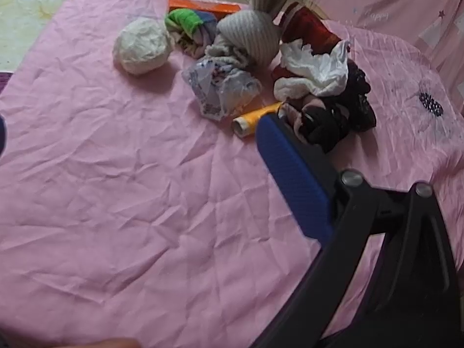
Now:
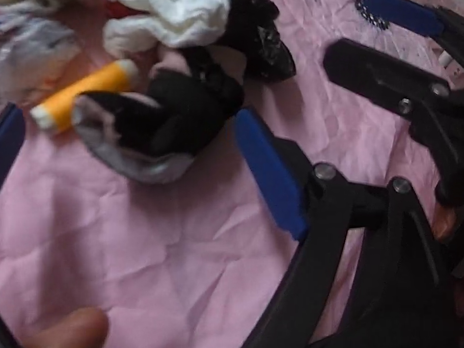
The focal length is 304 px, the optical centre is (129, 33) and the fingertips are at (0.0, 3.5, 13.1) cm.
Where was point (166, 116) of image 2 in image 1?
[316, 126]
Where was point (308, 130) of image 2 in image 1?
[379, 163]
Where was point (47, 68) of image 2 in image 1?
[244, 98]
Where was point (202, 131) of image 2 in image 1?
[330, 139]
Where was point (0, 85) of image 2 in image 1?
[221, 101]
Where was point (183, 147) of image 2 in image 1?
[323, 144]
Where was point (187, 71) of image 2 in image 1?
[325, 108]
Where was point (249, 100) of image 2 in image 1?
[347, 139]
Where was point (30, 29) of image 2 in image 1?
[235, 73]
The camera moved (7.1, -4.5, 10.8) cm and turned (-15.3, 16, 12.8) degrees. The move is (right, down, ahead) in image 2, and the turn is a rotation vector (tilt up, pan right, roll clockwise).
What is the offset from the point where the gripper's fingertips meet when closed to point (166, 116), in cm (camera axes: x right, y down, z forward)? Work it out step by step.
Match in image 1: (316, 126)
Lens distortion: too large to triangulate
Estimated depth ≈ 11.5 cm
Right of the camera = (x − centre x) × depth ÷ focal length = (166 − 129) × 11.5 ÷ 304 = 1.4 cm
Down from the camera = (y − centre y) × depth ÷ focal length = (116 − 33) × 11.5 ÷ 304 = 3.1 cm
From the fingertips = (right, down, depth) − fingertips = (1.4, 3.1, 11.5) − (0.0, 3.5, 13.1) = (1.4, -0.4, -1.6) cm
Would the fingertips close on that exact spot? yes
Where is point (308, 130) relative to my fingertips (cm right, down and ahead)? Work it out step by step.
Match in image 1: (379, 163)
Lens distortion: too large to triangulate
Estimated depth ≈ 14.8 cm
Right of the camera ≈ 10.4 cm
Down from the camera ≈ 5.6 cm
From the fingertips = (right, down, depth) − fingertips = (10.4, 5.6, 14.8) − (0.0, 3.5, 13.1) = (10.4, 2.1, 1.7) cm
Would the fingertips close on that exact spot? no
